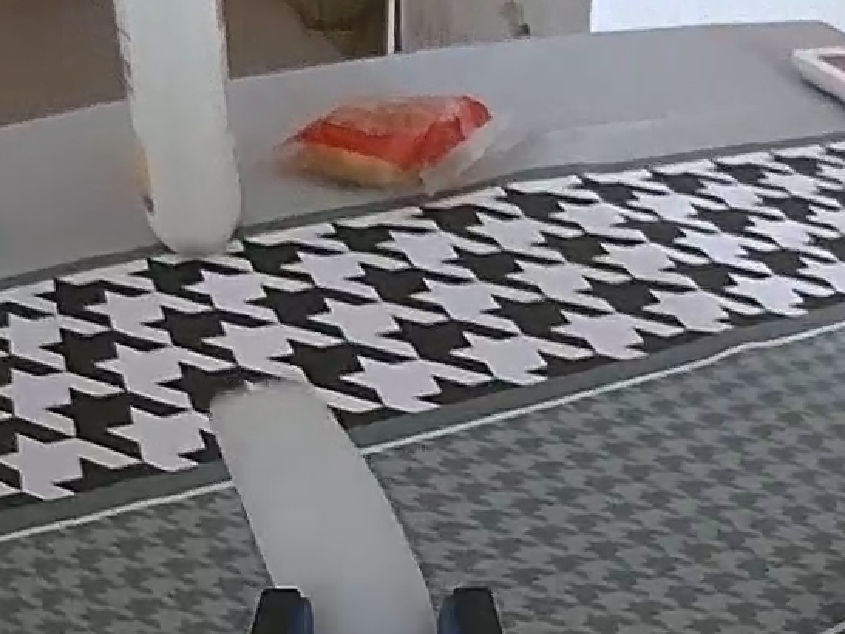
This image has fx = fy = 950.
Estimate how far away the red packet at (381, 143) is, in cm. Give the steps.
True size ≈ 7.5 cm
Opposite edges: (288, 151), (477, 136)
Size in the image = √((477 - 288)² + (151 - 136)²) = 190 px
Distance from the camera = focal length × true size / size in the image = 950 × 7.5 / 190 = 37.5 cm
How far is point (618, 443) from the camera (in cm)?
25.2
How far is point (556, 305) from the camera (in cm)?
30.5
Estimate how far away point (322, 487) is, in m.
0.143
